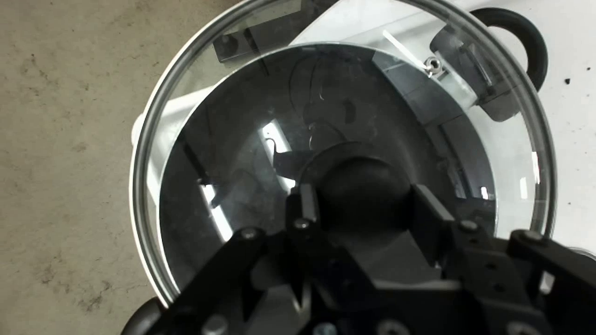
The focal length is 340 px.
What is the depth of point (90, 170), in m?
1.089
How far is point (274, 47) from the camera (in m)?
0.222
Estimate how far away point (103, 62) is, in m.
1.066
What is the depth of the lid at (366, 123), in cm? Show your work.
True span ≈ 25.6 cm
Edge pixels: (132, 166), (535, 92)
Span in pixels = √((535 - 132)² + (166 - 92)²) = 410 px
Depth = focal length × true span / span in pixels = 340 × 25.6 / 410 = 21.2 cm
